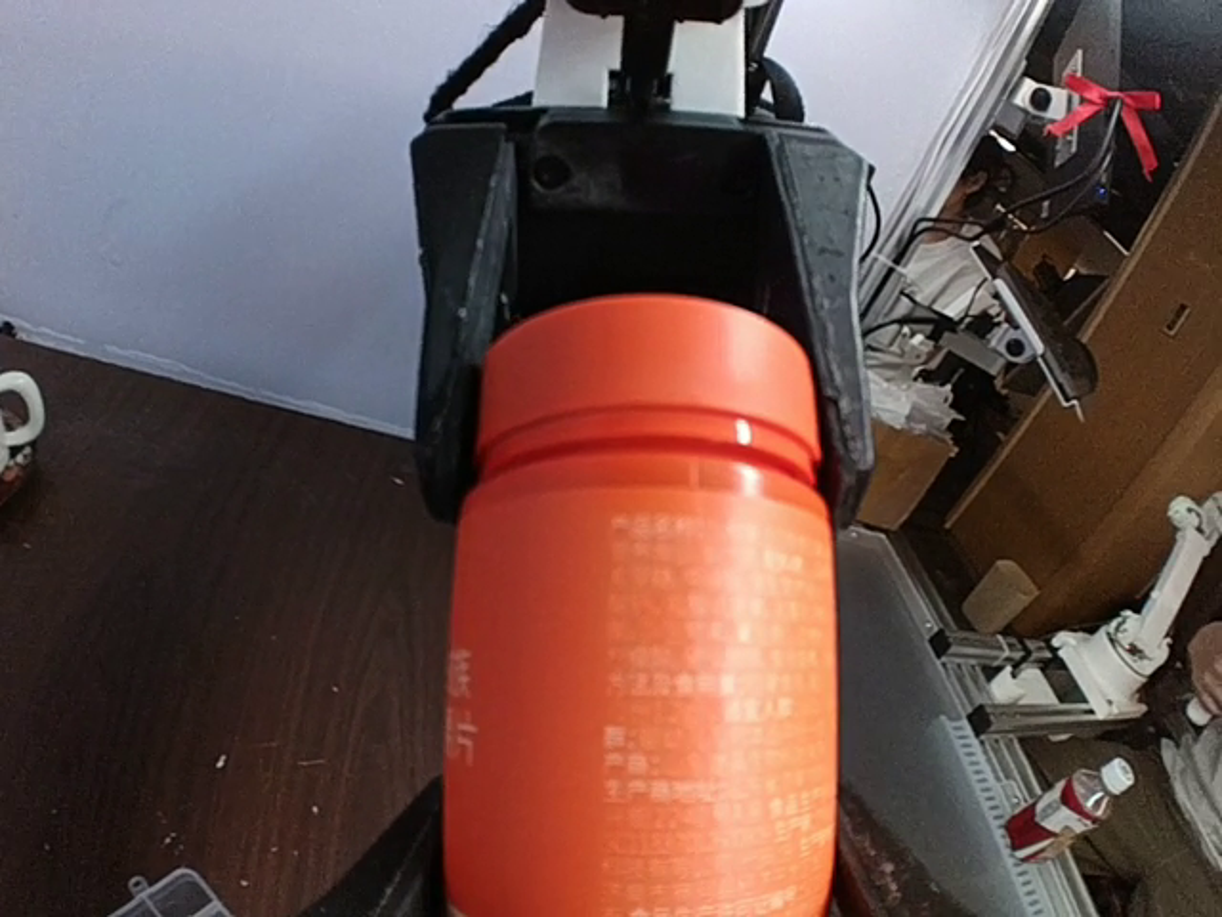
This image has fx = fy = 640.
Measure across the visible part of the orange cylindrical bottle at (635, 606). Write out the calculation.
Actual size ≈ 4.6 cm
Endpoints: (453, 606), (833, 606)
Size in the image = 833 - 453 = 380 px
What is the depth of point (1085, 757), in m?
0.673
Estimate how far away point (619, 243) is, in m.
0.135
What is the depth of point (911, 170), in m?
0.565
